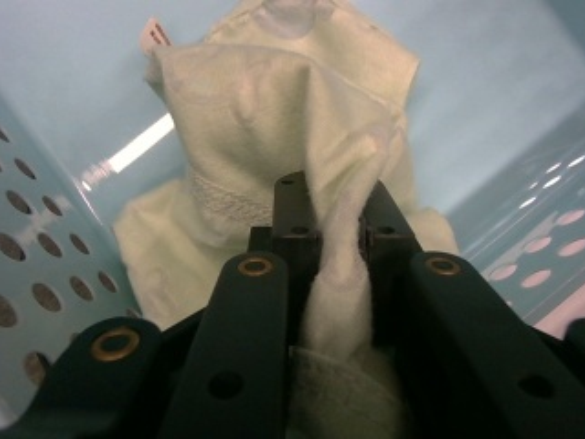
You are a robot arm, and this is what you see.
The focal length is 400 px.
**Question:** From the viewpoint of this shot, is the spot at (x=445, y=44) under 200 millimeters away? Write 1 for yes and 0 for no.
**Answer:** 1

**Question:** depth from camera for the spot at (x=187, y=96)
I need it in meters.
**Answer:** approximately 0.104 meters

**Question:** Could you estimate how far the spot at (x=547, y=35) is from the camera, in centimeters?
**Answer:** approximately 15.2 centimeters

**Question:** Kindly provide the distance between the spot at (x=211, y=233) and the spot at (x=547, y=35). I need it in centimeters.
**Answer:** approximately 14.8 centimeters

